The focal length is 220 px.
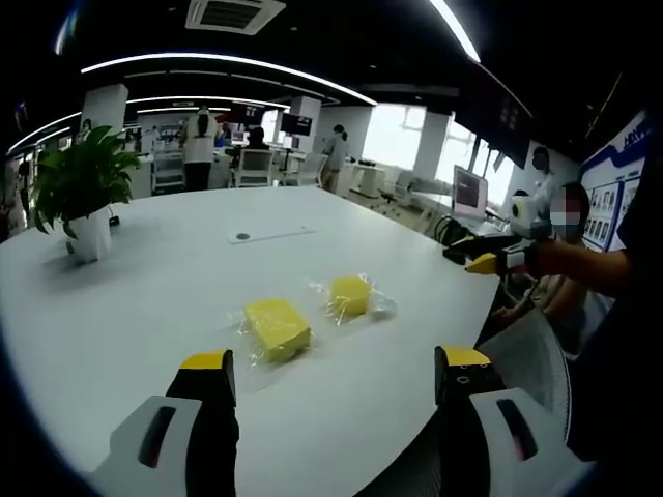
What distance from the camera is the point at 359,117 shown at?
5395 millimetres

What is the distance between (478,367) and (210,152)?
2881mm

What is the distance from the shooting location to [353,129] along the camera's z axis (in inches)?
221.17

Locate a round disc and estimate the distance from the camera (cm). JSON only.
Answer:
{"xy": [243, 236], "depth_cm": 58.1}

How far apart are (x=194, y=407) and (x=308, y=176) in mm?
3254

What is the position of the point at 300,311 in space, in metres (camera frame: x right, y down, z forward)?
(-0.061, 0.111, 0.375)

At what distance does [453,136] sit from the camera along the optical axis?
13.063ft

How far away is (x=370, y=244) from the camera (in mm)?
696

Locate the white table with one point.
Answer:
(135,300)

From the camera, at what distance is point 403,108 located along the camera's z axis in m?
4.570

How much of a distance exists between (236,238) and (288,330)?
379 millimetres

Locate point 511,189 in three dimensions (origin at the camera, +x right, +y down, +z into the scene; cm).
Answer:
(347.0, -115.3, 318.4)

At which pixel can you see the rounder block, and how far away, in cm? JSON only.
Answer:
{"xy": [350, 295], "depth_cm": 38.2}

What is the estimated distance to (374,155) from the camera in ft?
17.692

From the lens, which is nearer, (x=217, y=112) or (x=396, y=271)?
(x=396, y=271)

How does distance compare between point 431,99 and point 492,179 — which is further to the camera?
point 431,99

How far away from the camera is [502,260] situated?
265mm

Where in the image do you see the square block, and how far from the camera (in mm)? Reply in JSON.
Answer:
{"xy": [277, 328], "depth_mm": 278}

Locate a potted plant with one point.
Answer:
[78,197]

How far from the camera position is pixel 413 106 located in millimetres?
4385

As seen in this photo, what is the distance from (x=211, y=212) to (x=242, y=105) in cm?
296.4

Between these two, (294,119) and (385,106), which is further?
(385,106)
